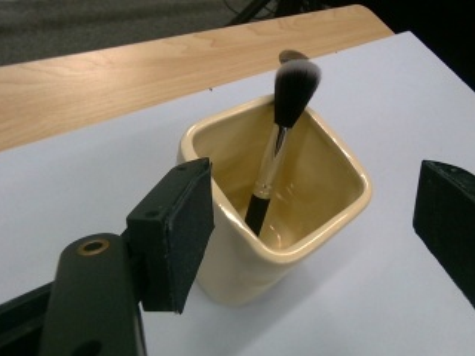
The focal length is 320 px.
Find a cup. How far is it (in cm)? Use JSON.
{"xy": [264, 251], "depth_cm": 13.6}
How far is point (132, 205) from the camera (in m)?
0.240
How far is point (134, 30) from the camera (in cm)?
135.4
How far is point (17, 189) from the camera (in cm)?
21.9
